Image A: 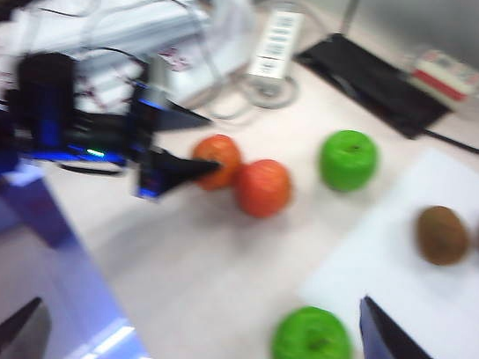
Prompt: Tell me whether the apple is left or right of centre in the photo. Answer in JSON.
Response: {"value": "right"}

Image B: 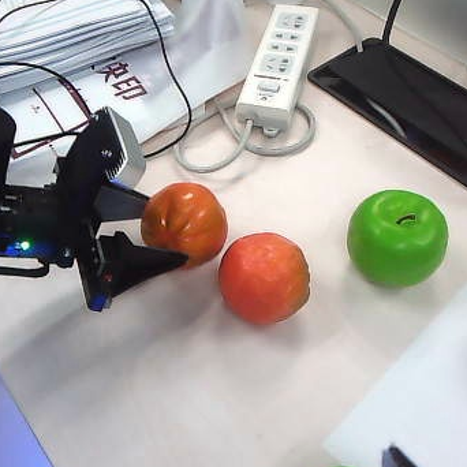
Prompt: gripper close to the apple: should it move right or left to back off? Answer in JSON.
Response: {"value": "left"}

